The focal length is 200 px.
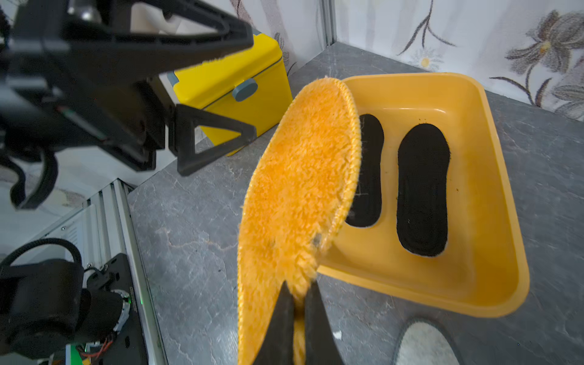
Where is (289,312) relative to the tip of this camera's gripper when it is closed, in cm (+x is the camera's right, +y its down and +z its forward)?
(-0.3, -0.4, -2.0)

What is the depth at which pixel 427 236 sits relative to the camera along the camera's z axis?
28.6cm

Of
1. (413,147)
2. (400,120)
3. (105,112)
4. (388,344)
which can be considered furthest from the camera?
(400,120)

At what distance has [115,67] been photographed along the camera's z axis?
0.086 meters

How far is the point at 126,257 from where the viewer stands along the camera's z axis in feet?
1.277

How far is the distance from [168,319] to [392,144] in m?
0.469

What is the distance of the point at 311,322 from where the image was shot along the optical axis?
0.070 meters

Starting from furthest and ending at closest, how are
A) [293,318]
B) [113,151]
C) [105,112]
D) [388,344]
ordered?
1. [388,344]
2. [113,151]
3. [105,112]
4. [293,318]

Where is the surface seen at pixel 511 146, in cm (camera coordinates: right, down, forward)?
(35.6, -4.7, 34.0)

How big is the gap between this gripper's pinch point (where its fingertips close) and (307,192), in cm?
4.5

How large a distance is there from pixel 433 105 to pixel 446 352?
0.367m

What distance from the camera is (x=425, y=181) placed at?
33.0 cm

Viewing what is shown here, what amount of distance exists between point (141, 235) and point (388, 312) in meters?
0.461

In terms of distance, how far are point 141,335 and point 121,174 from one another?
377 millimetres

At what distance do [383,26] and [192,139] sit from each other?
57.0cm

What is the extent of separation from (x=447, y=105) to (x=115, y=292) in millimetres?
656

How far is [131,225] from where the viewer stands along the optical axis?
1.462 ft

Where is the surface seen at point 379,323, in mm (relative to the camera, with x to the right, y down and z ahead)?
(105, 172, 260)

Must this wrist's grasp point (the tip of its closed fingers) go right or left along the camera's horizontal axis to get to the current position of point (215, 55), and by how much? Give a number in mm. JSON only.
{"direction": "left", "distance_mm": 42}

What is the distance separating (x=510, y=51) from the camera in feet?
1.242

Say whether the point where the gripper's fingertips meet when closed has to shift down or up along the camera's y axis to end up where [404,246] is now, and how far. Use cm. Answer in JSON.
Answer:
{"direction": "down", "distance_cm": 3.9}

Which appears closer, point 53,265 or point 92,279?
point 53,265

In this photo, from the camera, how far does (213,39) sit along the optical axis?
104 mm

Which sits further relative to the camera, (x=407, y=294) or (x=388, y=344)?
(x=388, y=344)

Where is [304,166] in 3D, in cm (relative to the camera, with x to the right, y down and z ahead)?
(0.5, -0.6, 12.3)

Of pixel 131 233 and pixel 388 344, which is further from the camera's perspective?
pixel 131 233

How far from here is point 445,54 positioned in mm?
460
